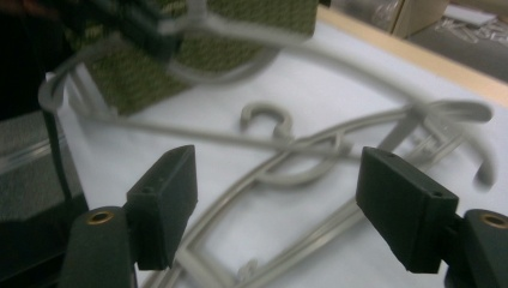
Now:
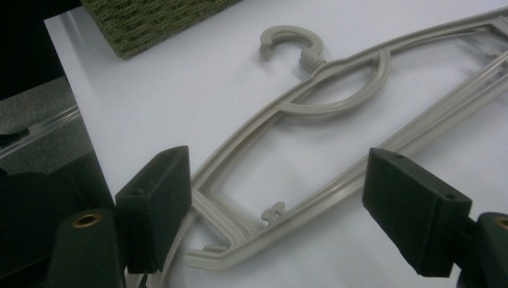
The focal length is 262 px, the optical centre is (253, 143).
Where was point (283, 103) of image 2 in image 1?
[260, 171]
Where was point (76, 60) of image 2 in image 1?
[74, 117]
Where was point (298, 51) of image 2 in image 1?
[273, 125]
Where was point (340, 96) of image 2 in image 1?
[305, 166]
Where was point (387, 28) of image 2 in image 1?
[343, 109]
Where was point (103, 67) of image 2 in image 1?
[100, 126]
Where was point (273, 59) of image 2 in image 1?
[251, 131]
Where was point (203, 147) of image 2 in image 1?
hidden
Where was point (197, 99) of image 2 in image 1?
hidden
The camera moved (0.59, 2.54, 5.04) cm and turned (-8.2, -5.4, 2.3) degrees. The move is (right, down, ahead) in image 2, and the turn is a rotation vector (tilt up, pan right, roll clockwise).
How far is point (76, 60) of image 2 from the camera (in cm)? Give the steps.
Match in image 1: (74, 117)
Lens distortion: small
Without the rotation = (74, 117) rotated by (8.2, 5.4, -2.3) degrees = (103, 88)
Parallax in y = 88 - 60 = 28 px
Pixels from centre = 88 - 143 = -55 px
Depth = (focal length · move down - pixels from centre · move ahead) / parallax = (262 · 2.54 - (-55) · 5.04) / 28 = (665.48 - (-277.2)) / 28 = 942.68 / 28 = 33.7 cm
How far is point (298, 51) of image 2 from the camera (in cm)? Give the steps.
Match in image 1: (273, 125)
Lens distortion: small
Without the rotation = (273, 125) rotated by (8.2, 5.4, -2.3) degrees = (297, 85)
Parallax in y = 85 - 51 = 34 px
Pixels from centre = 85 - 143 = -58 px
Depth = (focal length · move down - pixels from centre · move ahead) / parallax = (262 · 2.54 - (-58) · 5.04) / 34 = (665.48 - (-292.32)) / 34 = 957.8 / 34 = 28.2 cm
